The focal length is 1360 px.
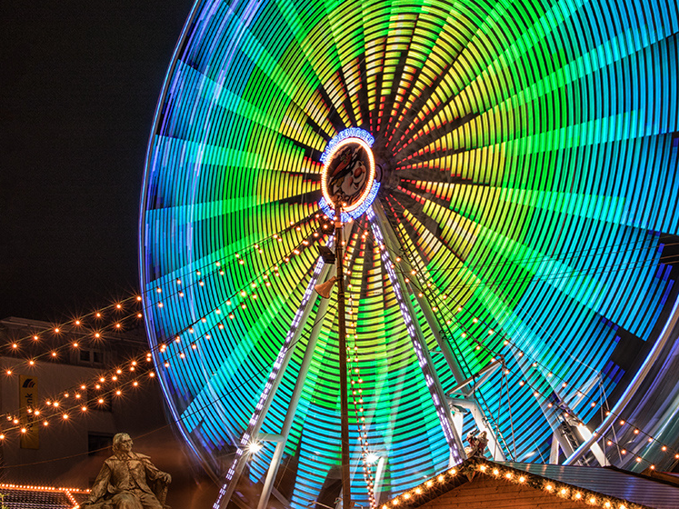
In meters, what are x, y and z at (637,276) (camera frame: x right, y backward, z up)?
(3.97, -18.00, -0.30)

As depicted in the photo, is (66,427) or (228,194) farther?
(66,427)

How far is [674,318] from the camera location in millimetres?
16556

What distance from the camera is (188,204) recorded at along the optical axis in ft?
81.6

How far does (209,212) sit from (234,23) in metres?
3.47

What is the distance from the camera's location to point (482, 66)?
21422 millimetres

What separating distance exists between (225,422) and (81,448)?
30941 mm

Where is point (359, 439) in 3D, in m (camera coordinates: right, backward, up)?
(0.34, -22.73, -3.05)

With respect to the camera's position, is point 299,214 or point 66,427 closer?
point 299,214

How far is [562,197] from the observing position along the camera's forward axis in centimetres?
1970

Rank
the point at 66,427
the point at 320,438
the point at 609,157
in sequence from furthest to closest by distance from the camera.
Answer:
the point at 66,427 → the point at 320,438 → the point at 609,157

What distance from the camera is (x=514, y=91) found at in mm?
20857

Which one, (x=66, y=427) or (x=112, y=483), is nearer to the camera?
(x=112, y=483)

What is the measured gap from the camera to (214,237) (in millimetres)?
24753

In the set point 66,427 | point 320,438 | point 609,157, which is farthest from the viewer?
point 66,427

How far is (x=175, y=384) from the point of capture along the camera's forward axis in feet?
80.3

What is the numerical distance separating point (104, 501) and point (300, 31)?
8815mm

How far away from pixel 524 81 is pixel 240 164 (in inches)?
244

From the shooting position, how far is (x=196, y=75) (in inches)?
959

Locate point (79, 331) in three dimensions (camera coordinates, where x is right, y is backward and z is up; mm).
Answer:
(-9898, -52764, -2908)

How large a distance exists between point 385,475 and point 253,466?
8.63 feet

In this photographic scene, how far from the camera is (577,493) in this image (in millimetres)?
16277

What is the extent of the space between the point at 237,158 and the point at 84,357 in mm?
33022
